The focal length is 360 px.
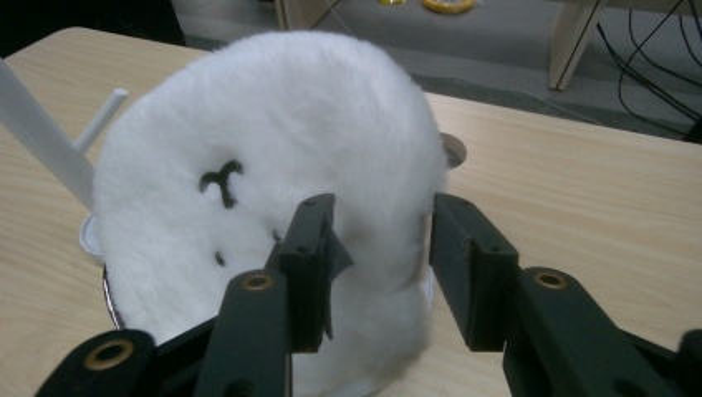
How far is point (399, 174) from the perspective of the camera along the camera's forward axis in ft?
0.307

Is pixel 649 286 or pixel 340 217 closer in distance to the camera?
pixel 340 217

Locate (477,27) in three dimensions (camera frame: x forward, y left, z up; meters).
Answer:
(1.814, -0.645, 0.867)

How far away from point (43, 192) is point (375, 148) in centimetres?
34.7

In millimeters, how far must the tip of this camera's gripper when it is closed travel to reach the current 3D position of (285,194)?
36

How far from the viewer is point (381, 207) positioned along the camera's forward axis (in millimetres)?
96

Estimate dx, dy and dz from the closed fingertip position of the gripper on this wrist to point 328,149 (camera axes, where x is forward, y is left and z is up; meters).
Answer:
(-0.013, 0.015, 0.020)

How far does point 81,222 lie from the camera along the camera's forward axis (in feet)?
0.942

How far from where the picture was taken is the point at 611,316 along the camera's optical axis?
0.226 meters

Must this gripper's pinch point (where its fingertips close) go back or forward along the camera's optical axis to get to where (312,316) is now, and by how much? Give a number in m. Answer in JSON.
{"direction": "back", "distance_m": 0.039}

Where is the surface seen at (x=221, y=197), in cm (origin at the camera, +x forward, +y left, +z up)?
(13.8, 5.0, 0.0)

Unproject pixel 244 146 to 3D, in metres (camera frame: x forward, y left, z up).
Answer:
(0.131, 0.039, 0.019)

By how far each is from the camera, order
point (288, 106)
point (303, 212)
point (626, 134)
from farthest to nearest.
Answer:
point (626, 134) → point (288, 106) → point (303, 212)

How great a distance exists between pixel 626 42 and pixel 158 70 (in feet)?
6.563

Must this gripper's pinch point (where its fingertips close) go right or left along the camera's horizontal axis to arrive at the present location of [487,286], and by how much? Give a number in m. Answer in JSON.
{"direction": "right", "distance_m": 0.019}

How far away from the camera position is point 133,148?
143 millimetres

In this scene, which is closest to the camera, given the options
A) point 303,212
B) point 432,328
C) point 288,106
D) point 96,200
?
point 303,212

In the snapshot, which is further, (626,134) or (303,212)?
(626,134)

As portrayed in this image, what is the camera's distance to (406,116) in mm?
92

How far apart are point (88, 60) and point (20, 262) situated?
0.994 feet

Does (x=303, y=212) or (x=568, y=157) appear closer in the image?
(x=303, y=212)

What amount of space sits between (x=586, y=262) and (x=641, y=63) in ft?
5.806

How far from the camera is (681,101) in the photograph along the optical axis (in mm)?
1363

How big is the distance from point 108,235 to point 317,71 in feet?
0.382

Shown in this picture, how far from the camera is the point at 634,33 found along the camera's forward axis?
162.1 centimetres

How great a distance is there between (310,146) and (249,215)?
38mm

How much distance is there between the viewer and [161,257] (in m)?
0.144
